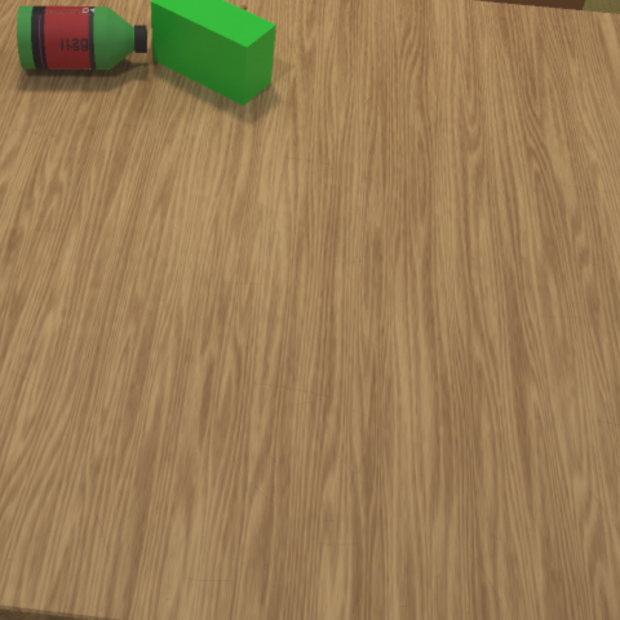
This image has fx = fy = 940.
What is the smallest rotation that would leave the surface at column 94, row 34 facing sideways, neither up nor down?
~43 deg.
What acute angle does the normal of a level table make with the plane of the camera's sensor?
~50 deg.
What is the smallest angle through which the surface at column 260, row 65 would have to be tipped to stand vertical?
~0 deg.
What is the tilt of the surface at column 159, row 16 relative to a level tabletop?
~90 deg.
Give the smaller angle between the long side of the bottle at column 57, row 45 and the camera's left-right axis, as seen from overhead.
~5 deg.
